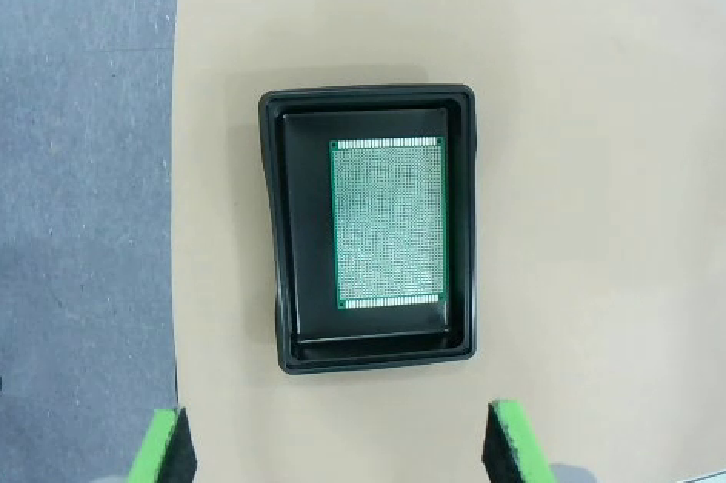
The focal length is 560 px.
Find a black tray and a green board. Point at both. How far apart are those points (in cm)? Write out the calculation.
Black tray: at (323, 336), depth ≈ 40.0 cm
Green board: at (388, 182), depth ≈ 38.1 cm
Offset across the image ≈ 11.9 cm
Depth offset = 40.0 - 38.1 = 1.9 cm
Distance = sqrt(offset across the image^2 + depth offset^2) = sqrt(11.9^2 + 1.9^2) = 12.1 cm
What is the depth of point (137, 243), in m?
1.252
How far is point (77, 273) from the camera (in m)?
1.255
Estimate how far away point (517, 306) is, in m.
0.411
